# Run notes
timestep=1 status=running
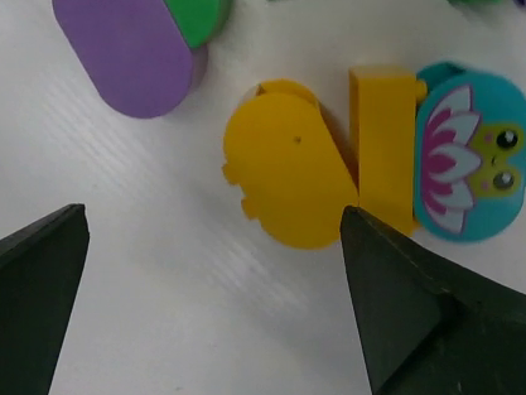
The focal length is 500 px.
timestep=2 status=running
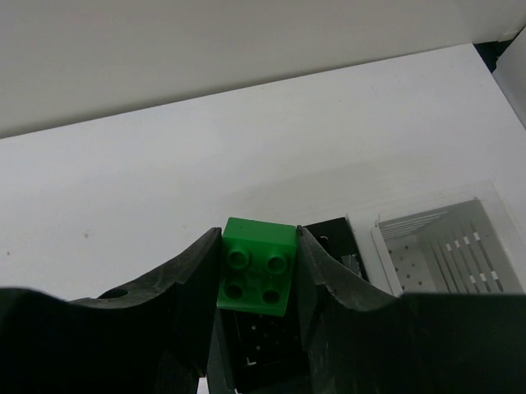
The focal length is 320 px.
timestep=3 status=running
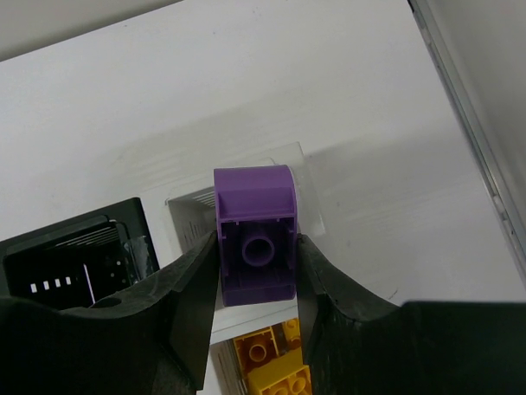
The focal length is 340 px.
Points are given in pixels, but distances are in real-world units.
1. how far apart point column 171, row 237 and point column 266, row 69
Around 22 centimeters.
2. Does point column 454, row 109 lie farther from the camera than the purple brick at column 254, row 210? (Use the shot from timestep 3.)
yes
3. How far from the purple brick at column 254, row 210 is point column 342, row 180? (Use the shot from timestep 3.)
Best guess: 22 centimeters.
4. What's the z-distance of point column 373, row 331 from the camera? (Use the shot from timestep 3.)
The depth is 4 centimeters.
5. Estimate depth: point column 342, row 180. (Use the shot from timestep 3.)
Close to 34 centimeters.
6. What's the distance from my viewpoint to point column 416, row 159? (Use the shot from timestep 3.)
Roughly 34 centimeters.
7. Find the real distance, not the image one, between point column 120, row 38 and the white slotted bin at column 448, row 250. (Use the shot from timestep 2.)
35 centimeters or so.
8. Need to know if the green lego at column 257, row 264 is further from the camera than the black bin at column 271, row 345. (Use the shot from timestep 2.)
no
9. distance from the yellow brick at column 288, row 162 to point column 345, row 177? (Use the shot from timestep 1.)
It's about 2 centimeters.
